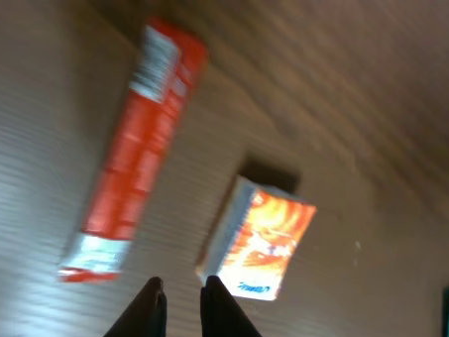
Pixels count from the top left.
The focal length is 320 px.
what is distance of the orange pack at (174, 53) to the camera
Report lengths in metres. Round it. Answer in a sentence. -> Along the camera's viewing axis, the orange pack at (174, 53) is 0.17 metres out.
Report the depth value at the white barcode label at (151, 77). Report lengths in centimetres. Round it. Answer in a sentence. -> The depth of the white barcode label at (151, 77) is 17 centimetres.
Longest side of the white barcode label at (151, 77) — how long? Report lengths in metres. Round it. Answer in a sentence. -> Judging from the image, the white barcode label at (151, 77) is about 0.03 metres long.
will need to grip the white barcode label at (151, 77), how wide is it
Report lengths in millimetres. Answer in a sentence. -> A grasp on the white barcode label at (151, 77) requires a jaw opening of about 17 millimetres.
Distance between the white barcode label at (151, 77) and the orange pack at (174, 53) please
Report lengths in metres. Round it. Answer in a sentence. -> Going straight from the white barcode label at (151, 77) to the orange pack at (174, 53) covers 0.02 metres.
